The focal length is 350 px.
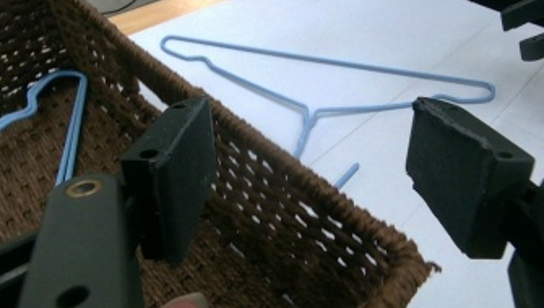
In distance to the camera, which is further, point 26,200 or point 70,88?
point 70,88

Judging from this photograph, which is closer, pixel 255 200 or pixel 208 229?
pixel 255 200

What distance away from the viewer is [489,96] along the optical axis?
381mm

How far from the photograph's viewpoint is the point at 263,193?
0.617 ft

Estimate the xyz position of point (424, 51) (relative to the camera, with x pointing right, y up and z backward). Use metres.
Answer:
(0.197, 0.133, -0.445)

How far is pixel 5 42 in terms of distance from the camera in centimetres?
32.4

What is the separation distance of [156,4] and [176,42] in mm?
159

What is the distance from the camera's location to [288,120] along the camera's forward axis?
0.350 m

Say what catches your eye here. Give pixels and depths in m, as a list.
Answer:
- basket (283, 195): 0.175 m

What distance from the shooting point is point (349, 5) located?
0.520 m

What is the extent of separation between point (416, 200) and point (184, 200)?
24.7cm

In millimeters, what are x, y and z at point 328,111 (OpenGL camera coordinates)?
(58, 44, -359)

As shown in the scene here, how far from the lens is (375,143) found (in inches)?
13.05

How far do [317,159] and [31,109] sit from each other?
25.4 cm

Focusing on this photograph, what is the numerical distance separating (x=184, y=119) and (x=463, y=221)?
0.076m

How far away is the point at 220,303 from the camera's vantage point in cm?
22.8

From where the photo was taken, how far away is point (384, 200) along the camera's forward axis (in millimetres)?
288

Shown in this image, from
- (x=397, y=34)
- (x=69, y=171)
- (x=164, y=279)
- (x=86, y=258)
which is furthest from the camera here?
(x=397, y=34)
